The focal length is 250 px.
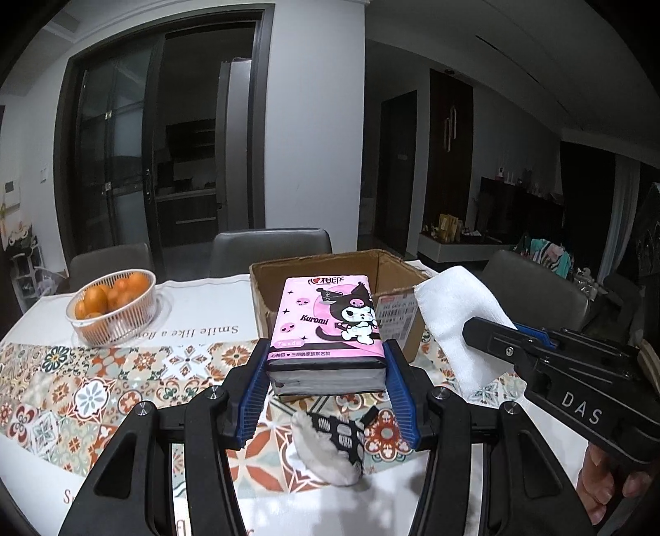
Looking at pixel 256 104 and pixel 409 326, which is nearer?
pixel 409 326

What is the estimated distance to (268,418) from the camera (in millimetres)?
290

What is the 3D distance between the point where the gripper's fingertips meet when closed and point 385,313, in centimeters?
19.3

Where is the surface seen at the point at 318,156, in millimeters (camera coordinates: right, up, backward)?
(-49, 718, -1348)

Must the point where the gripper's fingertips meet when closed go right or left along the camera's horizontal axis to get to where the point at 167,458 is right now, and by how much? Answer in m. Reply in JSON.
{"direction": "left", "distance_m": 0.052}

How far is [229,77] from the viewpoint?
1160 mm

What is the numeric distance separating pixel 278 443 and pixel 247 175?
1.436 m

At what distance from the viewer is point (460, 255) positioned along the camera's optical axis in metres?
2.391

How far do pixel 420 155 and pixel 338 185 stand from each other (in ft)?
5.252

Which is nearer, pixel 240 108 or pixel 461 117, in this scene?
pixel 240 108

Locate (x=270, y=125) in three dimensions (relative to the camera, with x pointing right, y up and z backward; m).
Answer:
(-0.316, 0.861, -1.202)

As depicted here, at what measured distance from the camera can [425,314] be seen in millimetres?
148

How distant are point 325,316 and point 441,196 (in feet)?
9.338

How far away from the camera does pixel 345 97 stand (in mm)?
1224

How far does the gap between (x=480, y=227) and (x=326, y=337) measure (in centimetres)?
306.8

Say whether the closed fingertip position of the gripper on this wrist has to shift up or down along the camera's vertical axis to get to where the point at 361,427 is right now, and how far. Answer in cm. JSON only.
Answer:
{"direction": "down", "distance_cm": 14.2}

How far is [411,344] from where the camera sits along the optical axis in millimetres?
365

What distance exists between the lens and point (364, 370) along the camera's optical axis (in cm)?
10.1

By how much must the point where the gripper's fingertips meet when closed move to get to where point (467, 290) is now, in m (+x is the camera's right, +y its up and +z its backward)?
(0.089, 0.028, -0.013)

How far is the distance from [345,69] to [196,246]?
2815 millimetres

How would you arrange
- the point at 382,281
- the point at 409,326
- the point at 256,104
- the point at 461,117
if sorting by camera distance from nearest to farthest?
the point at 409,326 → the point at 382,281 → the point at 256,104 → the point at 461,117

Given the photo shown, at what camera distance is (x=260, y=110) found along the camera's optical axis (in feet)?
3.759

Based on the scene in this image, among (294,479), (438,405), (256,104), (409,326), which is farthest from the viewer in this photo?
(256,104)

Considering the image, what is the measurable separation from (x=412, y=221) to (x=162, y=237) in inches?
127.32

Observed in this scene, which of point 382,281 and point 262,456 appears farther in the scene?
point 382,281

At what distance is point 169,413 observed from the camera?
0.215 feet

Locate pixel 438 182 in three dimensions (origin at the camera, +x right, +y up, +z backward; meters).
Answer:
(1.202, 1.064, -2.411)
